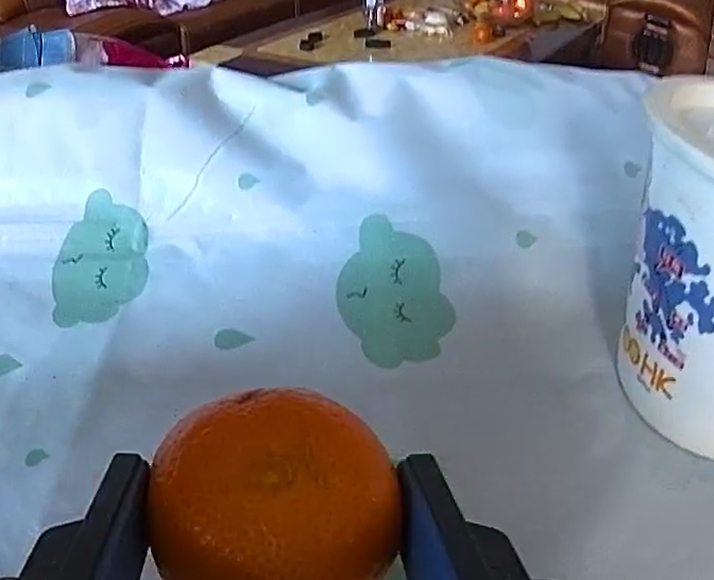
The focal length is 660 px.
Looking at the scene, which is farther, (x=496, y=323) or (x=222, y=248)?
(x=222, y=248)

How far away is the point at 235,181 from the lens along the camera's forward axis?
0.861 ft

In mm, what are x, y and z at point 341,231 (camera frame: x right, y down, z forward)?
(-6, -23, 258)

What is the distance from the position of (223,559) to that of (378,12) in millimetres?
1827

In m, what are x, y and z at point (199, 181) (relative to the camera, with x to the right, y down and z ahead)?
(-0.065, -0.046, 0.264)

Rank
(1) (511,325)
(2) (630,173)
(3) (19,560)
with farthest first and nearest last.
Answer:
1. (2) (630,173)
2. (1) (511,325)
3. (3) (19,560)

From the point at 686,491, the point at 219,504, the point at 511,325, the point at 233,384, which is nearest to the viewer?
the point at 219,504

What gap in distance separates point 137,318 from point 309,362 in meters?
0.070

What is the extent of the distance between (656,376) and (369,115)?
0.155 m

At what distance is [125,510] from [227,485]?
0.056ft

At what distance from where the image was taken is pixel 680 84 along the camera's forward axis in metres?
0.183

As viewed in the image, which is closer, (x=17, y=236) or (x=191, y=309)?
(x=191, y=309)

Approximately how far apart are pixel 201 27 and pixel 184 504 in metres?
2.316

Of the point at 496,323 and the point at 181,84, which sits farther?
the point at 181,84

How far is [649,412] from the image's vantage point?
195 millimetres

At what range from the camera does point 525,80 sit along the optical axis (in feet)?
0.910

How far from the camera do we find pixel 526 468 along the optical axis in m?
0.183

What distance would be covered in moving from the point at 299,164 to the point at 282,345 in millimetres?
81

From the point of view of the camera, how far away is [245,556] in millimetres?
93

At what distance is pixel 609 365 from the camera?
0.220 m

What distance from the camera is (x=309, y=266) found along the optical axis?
25.8 cm

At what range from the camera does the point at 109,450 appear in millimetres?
183

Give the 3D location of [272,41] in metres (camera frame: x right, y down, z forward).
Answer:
(-0.211, -0.659, 1.635)
